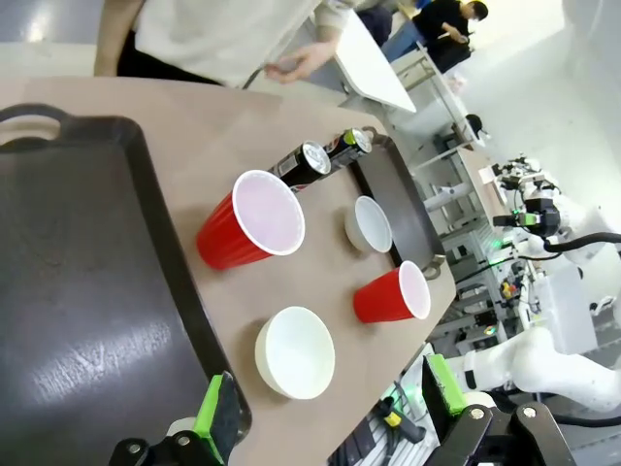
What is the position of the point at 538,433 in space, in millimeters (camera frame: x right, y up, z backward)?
(63, -52, -69)

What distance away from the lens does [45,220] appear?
285 millimetres

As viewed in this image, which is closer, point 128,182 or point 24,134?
point 24,134

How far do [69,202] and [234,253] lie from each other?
192 millimetres

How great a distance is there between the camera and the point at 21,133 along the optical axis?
0.913ft

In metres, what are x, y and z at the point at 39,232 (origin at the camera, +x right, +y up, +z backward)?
(-0.258, 0.008, -0.277)

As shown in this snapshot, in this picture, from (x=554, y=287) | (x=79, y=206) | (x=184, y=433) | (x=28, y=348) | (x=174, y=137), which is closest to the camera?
(x=184, y=433)

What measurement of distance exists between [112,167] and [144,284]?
145 millimetres

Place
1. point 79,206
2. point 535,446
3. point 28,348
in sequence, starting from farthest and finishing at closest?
1. point 79,206
2. point 28,348
3. point 535,446

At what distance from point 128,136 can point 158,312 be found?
216 mm

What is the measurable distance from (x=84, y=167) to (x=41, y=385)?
0.780ft

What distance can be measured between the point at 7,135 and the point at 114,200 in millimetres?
151

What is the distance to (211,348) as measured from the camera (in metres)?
0.371

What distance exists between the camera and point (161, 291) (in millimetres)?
371

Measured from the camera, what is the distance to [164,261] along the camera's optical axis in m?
0.379

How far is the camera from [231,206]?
0.355 meters

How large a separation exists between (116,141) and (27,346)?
0.857ft

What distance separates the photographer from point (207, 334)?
1.218ft

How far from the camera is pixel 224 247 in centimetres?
38.0

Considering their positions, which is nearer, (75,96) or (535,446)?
(535,446)

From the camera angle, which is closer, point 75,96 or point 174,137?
point 75,96

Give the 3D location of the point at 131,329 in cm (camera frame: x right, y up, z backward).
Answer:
(-17.7, -9.2, -32.6)

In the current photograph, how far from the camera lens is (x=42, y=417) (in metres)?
0.217
